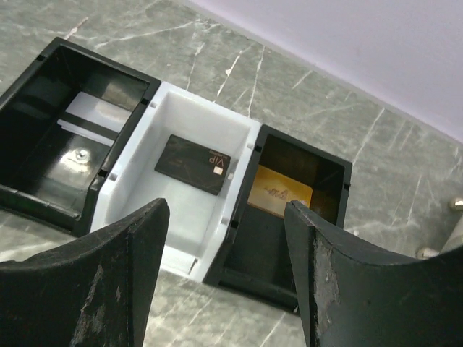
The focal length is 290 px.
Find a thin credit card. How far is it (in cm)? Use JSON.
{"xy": [185, 160], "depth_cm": 36.5}
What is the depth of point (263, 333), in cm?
31.5
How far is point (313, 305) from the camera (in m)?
0.097
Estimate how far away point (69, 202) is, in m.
0.312
